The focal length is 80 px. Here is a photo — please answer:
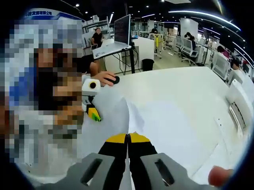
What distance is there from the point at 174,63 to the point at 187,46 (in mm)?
872

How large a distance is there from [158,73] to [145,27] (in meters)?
4.870

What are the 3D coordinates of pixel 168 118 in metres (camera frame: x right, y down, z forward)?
(0.152, 0.085, 0.273)

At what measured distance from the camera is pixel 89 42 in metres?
3.144

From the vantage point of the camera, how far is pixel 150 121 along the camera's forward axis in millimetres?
279

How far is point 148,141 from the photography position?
86 mm

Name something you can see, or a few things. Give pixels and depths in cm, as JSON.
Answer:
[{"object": "laptop", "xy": [117, 37], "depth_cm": 61.1}, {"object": "table", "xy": [187, 87], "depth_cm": 37.4}, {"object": "black mouse", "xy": [116, 79], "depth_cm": 44.1}, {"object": "papers", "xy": [158, 130], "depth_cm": 24.9}]

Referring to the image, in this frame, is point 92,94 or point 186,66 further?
point 186,66

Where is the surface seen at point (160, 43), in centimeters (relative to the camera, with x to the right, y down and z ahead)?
(97.5, -156.9, 197.6)

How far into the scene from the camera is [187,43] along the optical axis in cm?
178.7

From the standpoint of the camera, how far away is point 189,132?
8.58 inches

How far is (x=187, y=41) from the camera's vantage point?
5.681 ft

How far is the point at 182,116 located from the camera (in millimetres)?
267

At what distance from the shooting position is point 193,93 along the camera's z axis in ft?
1.110

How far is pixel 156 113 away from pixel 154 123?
0.040 meters

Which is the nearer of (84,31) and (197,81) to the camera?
(197,81)

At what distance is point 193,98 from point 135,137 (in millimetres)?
389
